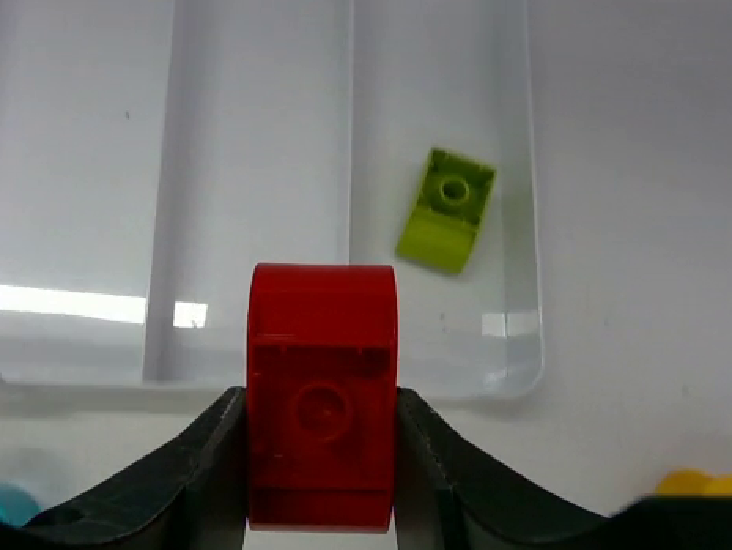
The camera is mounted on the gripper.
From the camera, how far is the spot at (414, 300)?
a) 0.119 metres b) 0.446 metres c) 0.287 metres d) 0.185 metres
c
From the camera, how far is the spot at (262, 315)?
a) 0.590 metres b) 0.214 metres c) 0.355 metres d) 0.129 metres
d
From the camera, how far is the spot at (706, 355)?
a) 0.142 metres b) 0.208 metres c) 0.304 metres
c
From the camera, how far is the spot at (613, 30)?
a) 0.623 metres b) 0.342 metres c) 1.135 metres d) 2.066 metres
b
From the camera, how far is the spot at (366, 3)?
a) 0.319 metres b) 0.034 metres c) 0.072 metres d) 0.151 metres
a
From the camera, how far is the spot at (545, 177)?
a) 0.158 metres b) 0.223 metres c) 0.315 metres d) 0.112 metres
c
